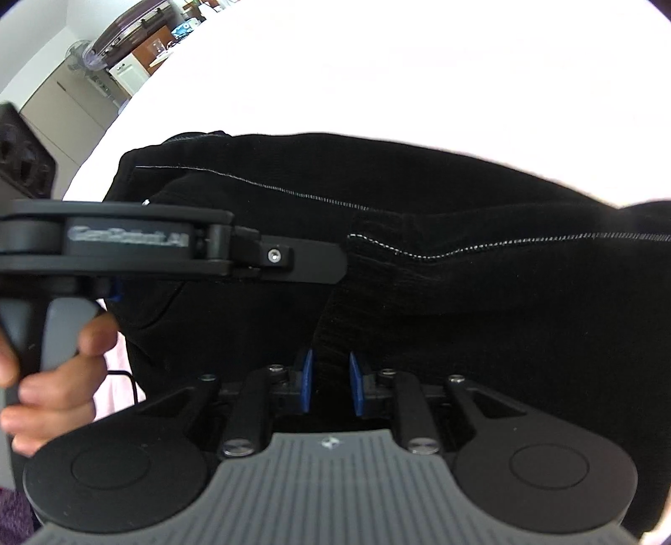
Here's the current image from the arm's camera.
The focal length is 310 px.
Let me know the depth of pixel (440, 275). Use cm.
14.8
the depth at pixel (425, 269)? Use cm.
14.9
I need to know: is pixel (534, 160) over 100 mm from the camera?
yes
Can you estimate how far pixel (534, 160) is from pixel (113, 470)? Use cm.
29.8
